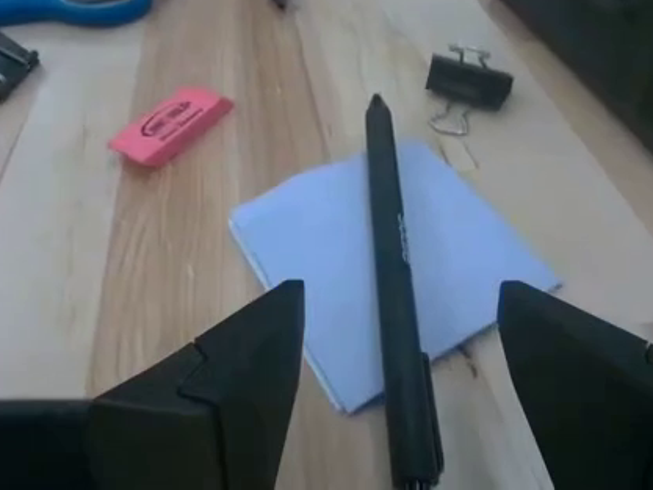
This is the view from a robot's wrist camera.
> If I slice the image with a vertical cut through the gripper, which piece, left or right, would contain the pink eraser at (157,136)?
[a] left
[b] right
[a]
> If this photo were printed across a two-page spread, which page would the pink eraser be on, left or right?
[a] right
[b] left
[b]
